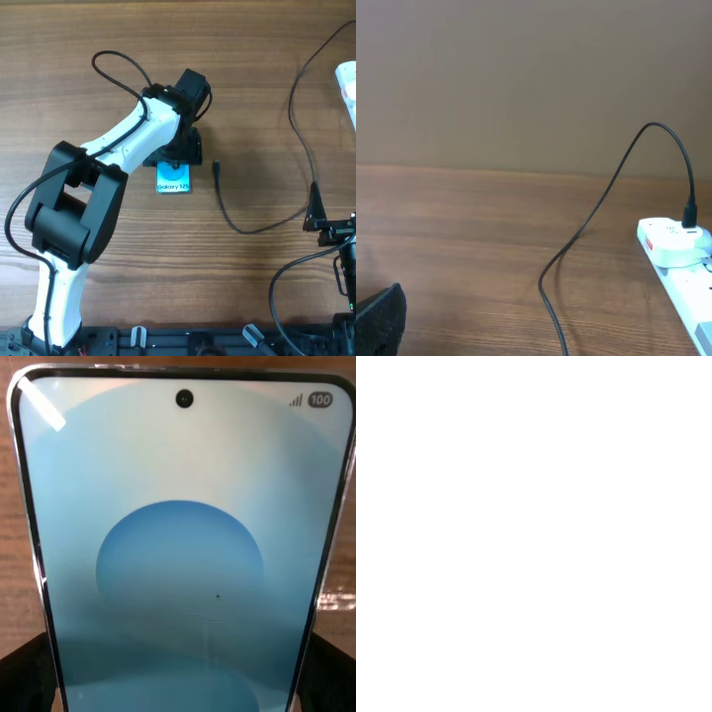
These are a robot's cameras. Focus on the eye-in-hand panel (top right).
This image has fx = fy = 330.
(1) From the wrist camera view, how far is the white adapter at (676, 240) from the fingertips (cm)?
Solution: ~28.3 cm
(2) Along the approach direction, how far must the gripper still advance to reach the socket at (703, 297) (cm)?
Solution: ~17.5 cm
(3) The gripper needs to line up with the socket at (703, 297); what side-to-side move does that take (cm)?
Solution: Right by 13.2 cm
